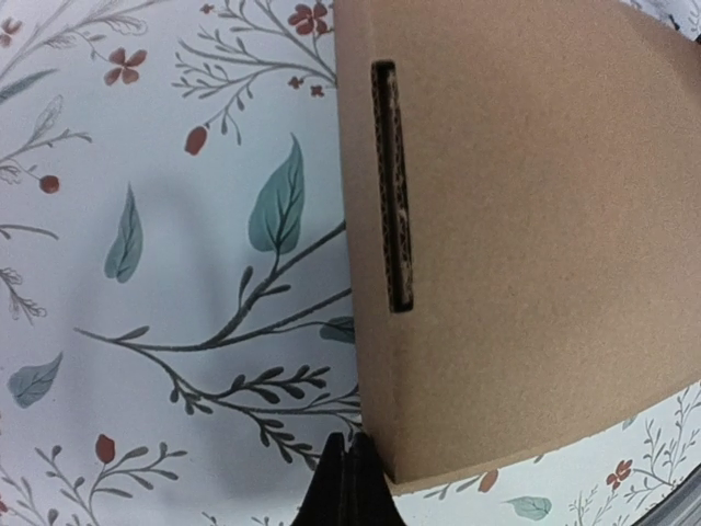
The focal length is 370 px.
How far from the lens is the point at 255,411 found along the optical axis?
9.9cm

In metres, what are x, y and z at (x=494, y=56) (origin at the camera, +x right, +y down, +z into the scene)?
(0.037, -0.051, 0.080)

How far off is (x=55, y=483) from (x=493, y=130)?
0.583 ft

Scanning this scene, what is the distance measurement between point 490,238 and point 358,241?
0.031 meters

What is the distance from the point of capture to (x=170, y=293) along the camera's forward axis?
0.310 feet

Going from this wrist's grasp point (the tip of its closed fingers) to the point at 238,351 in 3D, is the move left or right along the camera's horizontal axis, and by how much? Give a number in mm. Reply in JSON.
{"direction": "left", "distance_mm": 30}

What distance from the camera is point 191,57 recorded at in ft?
0.302

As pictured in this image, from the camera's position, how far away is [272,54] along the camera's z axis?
0.314 ft

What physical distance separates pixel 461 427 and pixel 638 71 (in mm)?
119

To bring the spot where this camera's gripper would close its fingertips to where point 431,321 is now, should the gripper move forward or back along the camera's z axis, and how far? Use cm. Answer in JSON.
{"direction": "back", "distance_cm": 2.0}

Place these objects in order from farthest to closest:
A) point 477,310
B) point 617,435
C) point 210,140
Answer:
point 617,435 → point 210,140 → point 477,310

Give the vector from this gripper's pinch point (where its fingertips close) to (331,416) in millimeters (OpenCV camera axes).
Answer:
(-5, -6, 10)

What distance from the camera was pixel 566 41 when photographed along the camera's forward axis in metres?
0.081

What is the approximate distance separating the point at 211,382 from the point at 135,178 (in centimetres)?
6.2

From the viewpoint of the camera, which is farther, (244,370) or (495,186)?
(244,370)

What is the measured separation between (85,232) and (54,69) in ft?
0.187

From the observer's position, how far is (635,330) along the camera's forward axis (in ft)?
0.266

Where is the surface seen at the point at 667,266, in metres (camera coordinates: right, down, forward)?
(0.096, 0.003, 0.083)

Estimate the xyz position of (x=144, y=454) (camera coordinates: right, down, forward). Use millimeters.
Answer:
(-64, 62, 94)

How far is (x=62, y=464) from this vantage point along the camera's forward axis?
3.51 inches

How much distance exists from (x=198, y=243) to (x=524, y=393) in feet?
0.296

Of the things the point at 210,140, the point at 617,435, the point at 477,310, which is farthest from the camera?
the point at 617,435

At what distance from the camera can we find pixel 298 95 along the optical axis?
0.320 ft

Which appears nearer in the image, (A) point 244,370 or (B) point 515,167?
(B) point 515,167

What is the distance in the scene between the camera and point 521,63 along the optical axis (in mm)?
80

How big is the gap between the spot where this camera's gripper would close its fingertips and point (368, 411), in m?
0.012

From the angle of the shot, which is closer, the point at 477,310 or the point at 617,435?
the point at 477,310
